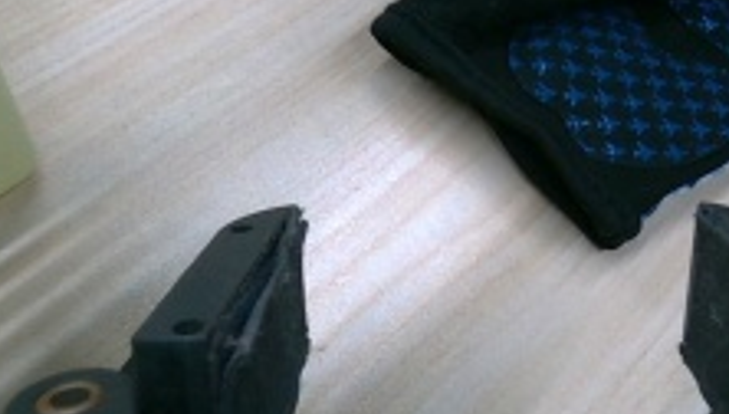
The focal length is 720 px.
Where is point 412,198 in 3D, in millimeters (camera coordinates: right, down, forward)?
(10, -2, 144)

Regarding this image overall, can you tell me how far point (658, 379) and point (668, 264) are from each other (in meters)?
0.03

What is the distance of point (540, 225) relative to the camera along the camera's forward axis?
14.4 cm

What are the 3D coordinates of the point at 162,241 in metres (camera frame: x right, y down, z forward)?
(-0.036, 0.006, 0.135)

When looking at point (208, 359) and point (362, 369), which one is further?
point (362, 369)

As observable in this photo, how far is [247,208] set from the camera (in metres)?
0.14

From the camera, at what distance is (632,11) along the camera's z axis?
162mm

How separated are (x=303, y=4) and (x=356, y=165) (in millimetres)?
44

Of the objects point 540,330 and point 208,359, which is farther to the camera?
point 540,330

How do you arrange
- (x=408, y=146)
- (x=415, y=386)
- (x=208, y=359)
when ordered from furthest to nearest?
1. (x=408, y=146)
2. (x=415, y=386)
3. (x=208, y=359)

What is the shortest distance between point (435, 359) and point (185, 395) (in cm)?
6.7

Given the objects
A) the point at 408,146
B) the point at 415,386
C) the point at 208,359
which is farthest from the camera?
the point at 408,146

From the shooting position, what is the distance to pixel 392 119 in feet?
0.50

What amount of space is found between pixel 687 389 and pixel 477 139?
66 millimetres

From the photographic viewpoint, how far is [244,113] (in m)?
0.15

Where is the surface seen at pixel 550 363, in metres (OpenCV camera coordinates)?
(0.035, 0.029, 0.130)

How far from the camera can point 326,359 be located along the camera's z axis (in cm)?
12.7

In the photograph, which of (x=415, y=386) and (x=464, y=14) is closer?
(x=415, y=386)

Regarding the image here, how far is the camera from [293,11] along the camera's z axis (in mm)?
164

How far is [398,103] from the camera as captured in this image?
0.508 ft

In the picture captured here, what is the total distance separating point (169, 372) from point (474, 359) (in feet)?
0.24

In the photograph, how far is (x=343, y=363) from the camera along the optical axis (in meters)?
0.13

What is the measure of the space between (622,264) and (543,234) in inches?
0.68
